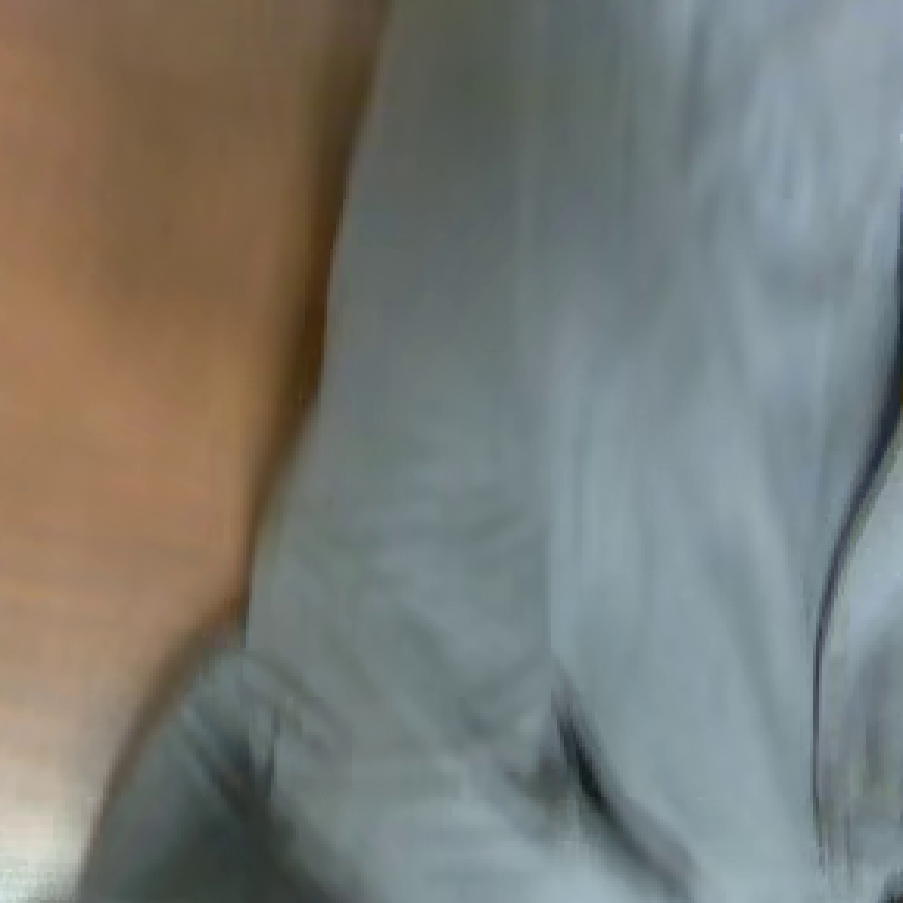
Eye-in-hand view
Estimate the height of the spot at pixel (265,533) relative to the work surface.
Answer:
about 0.000 meters
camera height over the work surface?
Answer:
about 0.276 meters
